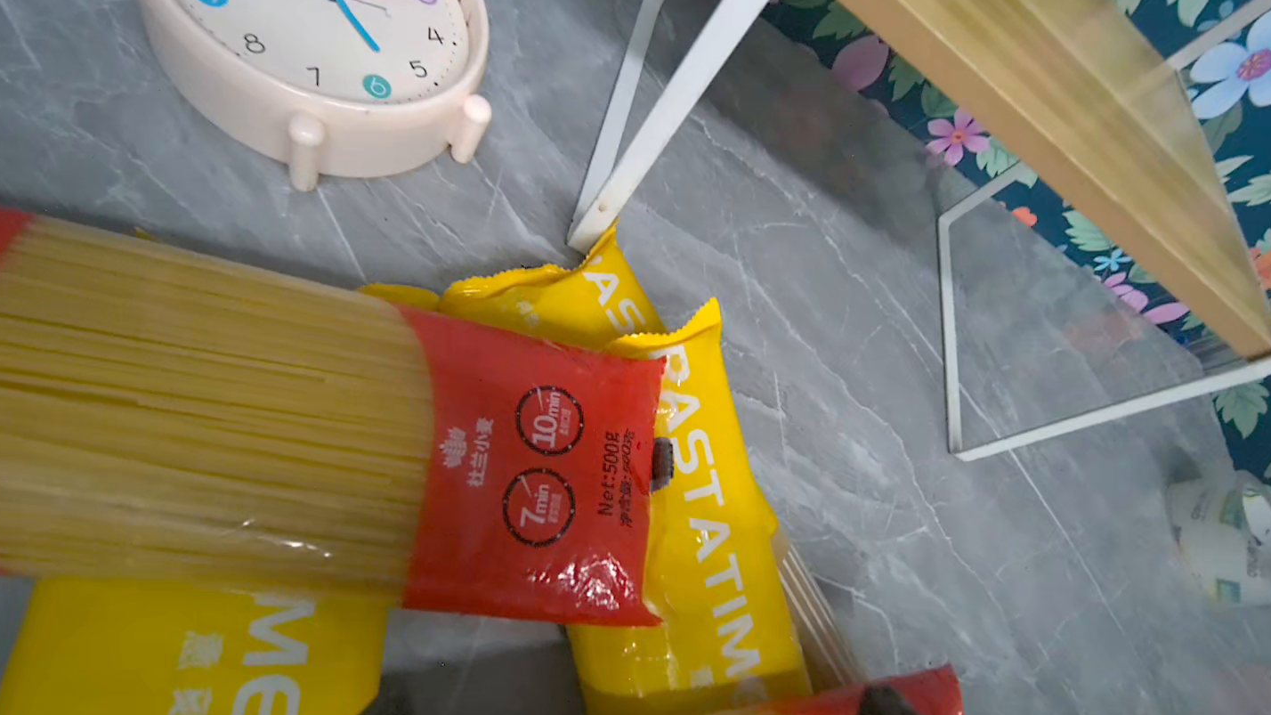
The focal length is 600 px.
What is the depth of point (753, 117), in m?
0.408
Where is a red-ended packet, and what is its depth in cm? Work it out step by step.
Position in the image: (104, 403)
Edges: (224, 582), (251, 268)
Size in pixels = sqrt((251 - 224)^2 + (582 - 268)^2) = 315 px
Physical size ≈ 8.1 cm
Distance from the camera = focal length * physical size / size in pixels = 600 * 8.1 / 315 = 15.4 cm
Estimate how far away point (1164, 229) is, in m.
0.237
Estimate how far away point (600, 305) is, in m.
0.250
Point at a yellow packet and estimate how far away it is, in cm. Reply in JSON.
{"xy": [175, 693], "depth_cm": 15.1}
